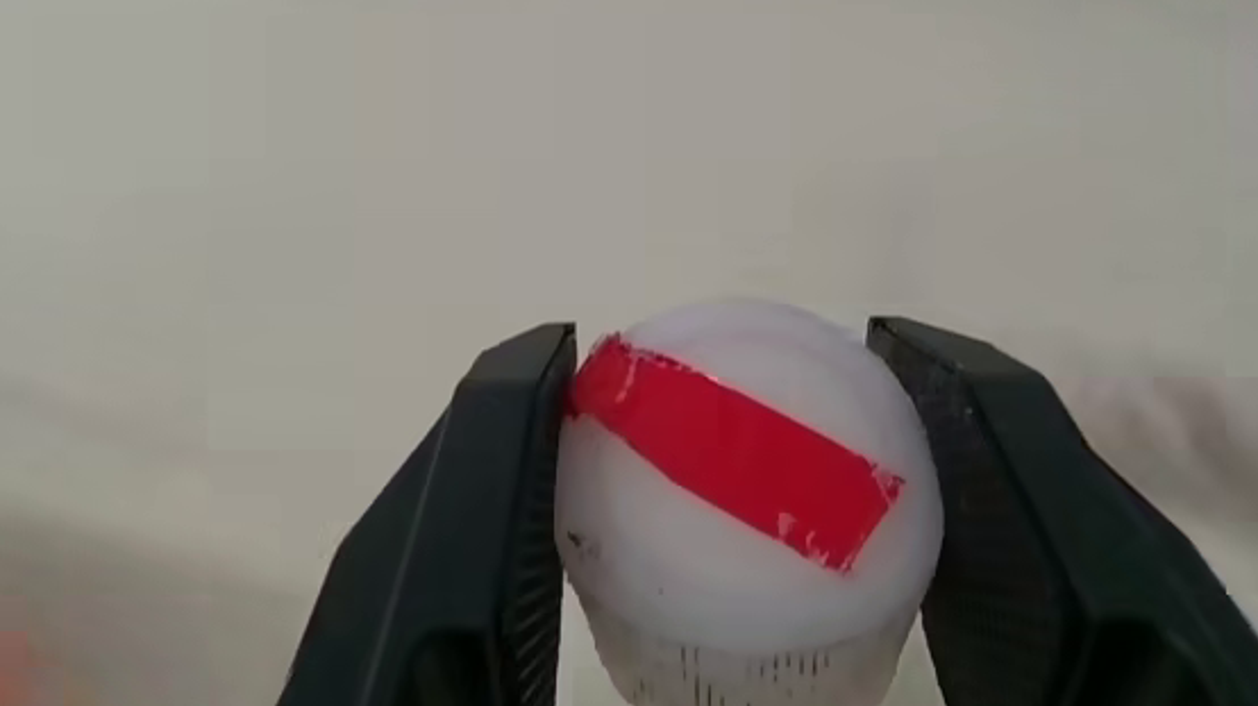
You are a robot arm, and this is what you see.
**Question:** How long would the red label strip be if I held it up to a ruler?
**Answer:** Roughly 2.8 centimetres at its longest.

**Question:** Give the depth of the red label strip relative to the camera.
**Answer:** Around 7.1 centimetres.

